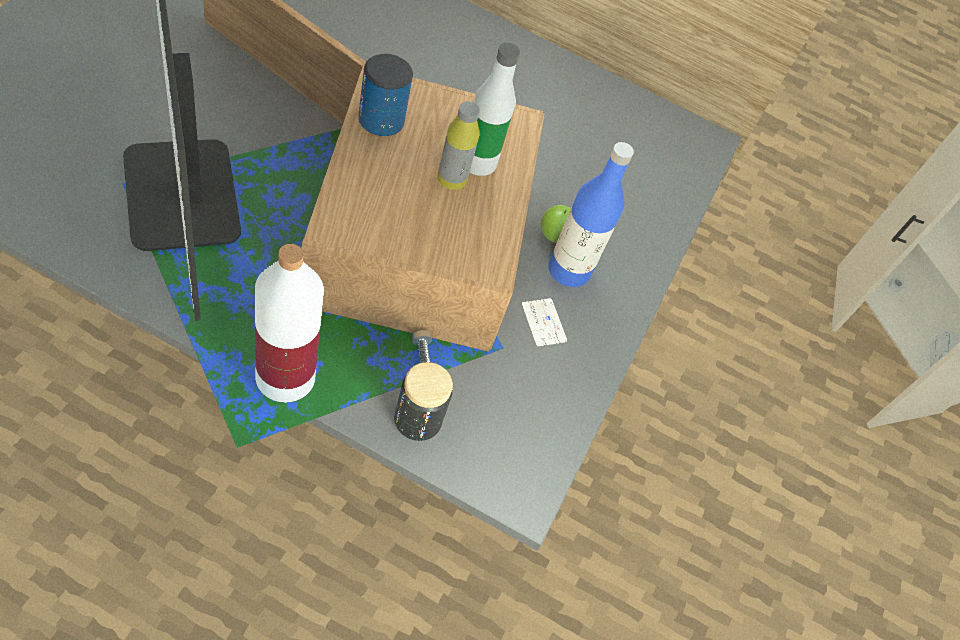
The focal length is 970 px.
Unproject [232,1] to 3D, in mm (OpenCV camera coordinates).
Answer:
(-439, -564, 1726)

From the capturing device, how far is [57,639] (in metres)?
2.047

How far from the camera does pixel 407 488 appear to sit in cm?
237.7

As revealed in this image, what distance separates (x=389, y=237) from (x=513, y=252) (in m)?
0.186

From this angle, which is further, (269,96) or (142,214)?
(269,96)

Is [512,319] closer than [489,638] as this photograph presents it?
Yes

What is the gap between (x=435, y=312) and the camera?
148.4cm

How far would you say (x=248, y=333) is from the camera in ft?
4.876

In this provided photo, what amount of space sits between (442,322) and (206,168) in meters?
0.491

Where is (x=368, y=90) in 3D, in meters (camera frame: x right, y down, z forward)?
(-0.168, -0.345, 1.464)

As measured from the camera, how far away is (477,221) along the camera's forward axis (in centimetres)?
147.9

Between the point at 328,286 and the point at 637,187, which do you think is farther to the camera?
the point at 637,187

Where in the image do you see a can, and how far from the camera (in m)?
(385, 94), 1.455 m

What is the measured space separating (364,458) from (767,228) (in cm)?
151.0

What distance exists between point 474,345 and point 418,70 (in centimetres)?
61.9

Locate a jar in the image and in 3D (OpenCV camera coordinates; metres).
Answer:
(423, 401), at (-0.078, 0.113, 1.345)

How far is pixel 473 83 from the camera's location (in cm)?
187.3

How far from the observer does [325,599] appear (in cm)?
219.6

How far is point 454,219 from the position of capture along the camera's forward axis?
4.830 feet
